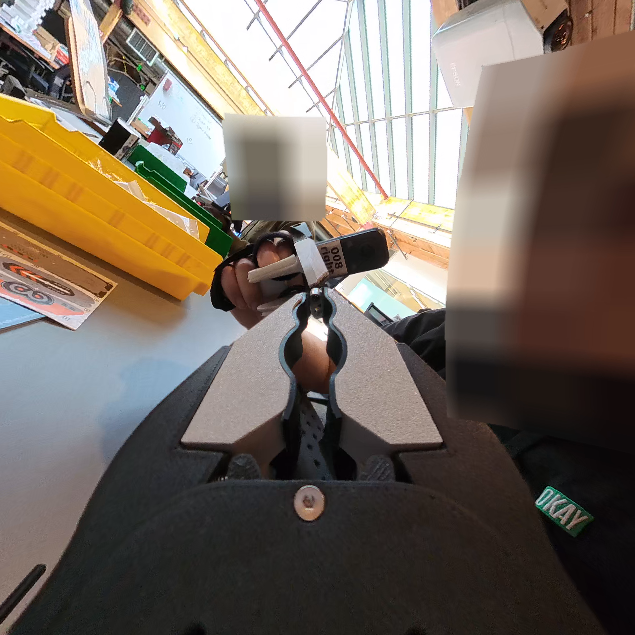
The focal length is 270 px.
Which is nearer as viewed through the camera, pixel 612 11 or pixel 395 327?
pixel 395 327

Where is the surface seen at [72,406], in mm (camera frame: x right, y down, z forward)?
(-171, 62, 186)

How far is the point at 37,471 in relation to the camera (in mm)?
145

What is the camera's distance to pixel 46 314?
9.02 inches

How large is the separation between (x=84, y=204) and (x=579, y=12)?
3.085 meters

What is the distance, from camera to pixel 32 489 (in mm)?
138

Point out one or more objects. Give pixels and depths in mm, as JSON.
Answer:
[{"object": "sticker sheet", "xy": [44, 288], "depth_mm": 251}]

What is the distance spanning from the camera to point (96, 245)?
0.359 meters

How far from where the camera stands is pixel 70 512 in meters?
0.142

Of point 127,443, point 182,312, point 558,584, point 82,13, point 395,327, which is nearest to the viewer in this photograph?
point 558,584

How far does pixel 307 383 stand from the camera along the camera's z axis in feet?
1.469

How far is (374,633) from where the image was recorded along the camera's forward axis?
0.121ft

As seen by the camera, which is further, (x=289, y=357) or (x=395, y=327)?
(x=395, y=327)

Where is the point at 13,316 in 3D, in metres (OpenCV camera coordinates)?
(-0.237, -0.001, 0.207)

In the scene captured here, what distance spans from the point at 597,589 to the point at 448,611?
0.305 meters

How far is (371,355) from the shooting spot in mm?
90

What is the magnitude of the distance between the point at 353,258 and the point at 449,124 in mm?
5775
